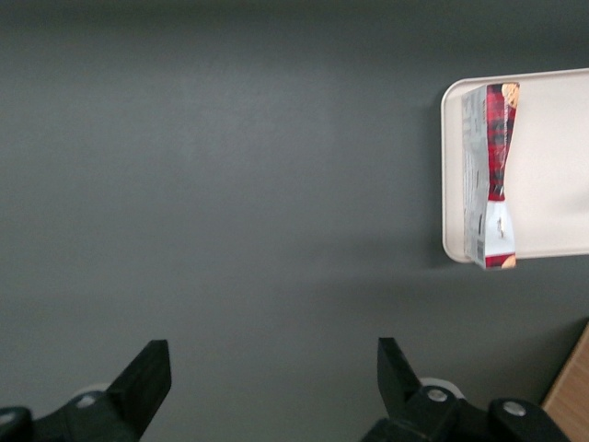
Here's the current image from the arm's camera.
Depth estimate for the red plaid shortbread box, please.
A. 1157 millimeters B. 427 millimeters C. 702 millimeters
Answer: B
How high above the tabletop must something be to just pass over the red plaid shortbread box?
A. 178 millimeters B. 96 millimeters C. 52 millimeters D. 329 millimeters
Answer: B
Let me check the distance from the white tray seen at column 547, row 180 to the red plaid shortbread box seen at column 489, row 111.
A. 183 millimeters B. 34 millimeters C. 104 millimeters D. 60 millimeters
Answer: A
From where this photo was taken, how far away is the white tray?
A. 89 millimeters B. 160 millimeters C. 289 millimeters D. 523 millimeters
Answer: D
